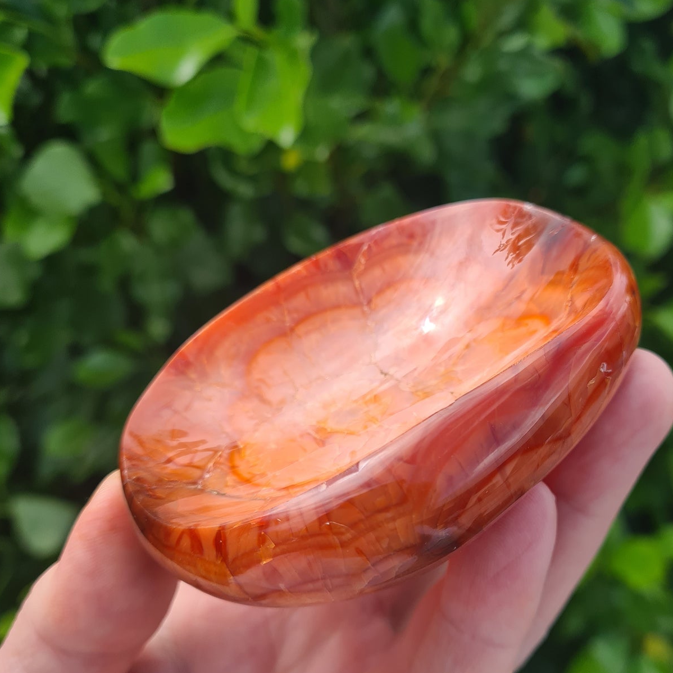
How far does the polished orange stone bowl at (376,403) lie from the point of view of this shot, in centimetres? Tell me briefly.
19.9 cm, roughly.

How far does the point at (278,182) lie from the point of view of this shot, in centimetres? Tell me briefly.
24.0 cm, roughly.

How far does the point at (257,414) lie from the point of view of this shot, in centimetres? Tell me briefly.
20.2 cm, roughly.

